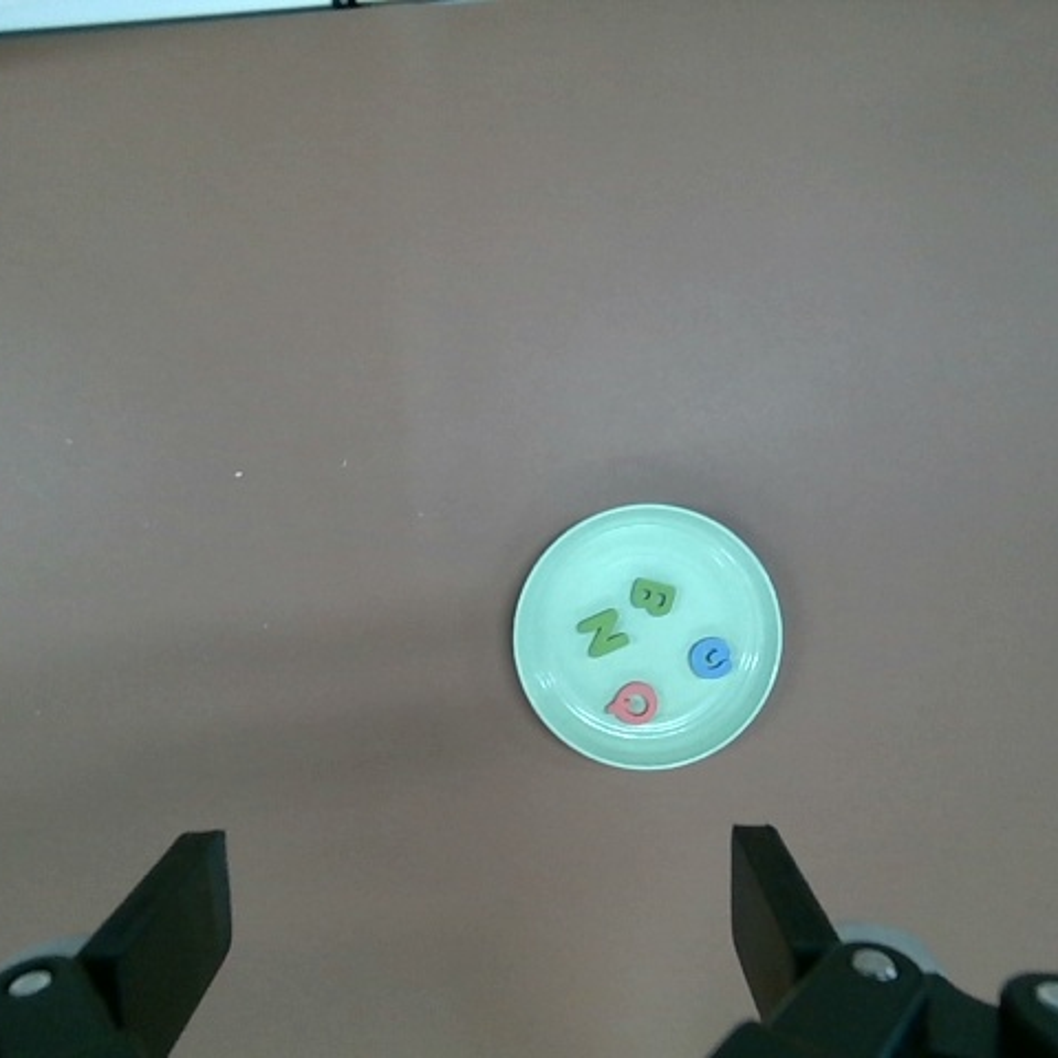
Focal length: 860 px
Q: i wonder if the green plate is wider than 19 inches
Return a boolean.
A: false
